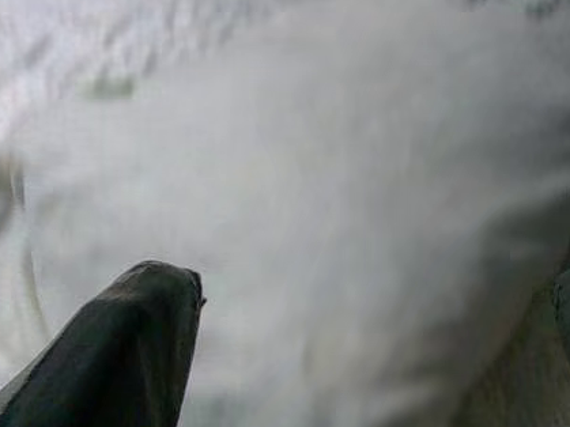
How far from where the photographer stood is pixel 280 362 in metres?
0.23

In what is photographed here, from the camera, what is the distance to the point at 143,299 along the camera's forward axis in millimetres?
81

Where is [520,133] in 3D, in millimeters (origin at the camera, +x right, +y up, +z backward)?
(143, 48, -326)

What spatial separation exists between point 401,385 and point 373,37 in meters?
0.23

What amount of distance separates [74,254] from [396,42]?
0.23 meters

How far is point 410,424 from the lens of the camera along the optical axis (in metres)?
0.22

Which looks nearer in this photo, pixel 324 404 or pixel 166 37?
pixel 324 404

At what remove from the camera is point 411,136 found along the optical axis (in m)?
0.30

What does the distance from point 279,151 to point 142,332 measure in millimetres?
221

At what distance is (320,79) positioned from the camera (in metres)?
0.33

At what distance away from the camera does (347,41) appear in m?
0.36

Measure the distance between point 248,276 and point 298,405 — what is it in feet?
0.20

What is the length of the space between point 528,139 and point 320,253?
6.55 inches

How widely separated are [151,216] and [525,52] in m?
0.28

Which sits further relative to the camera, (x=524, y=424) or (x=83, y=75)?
(x=83, y=75)

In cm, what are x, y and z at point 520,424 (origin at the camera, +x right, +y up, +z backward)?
(14.7, -13.2, -32.3)

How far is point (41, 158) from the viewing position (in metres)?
0.35

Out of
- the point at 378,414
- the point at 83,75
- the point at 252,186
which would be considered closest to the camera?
the point at 378,414

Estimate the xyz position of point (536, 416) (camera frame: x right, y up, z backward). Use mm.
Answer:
(159, -128, -327)

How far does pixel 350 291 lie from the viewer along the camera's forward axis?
23.7cm

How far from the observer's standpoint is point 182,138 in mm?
313

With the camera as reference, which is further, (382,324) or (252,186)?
(252,186)

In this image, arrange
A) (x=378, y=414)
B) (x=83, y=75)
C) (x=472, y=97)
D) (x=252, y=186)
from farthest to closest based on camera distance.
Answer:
1. (x=83, y=75)
2. (x=472, y=97)
3. (x=252, y=186)
4. (x=378, y=414)
